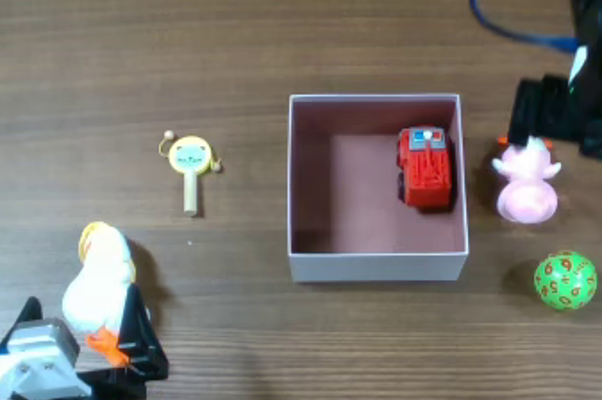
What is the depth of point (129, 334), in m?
0.694
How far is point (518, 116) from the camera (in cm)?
80.5
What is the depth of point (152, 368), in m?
0.719
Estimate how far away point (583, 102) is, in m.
0.728
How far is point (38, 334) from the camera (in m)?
0.757
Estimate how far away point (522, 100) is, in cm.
80.9
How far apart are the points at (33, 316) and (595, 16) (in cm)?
55.1
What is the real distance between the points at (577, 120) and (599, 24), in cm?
14.8
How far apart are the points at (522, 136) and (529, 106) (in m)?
0.031
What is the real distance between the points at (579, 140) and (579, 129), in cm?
1.4
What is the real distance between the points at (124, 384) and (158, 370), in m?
0.042
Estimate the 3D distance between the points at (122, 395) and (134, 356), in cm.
4.0
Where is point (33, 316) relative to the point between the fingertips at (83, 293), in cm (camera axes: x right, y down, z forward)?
-4.7, 2.2, 0.3
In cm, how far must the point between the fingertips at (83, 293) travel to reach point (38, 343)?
6.3
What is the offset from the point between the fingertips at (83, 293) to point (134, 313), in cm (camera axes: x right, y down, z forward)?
5.7, 1.6, -3.7
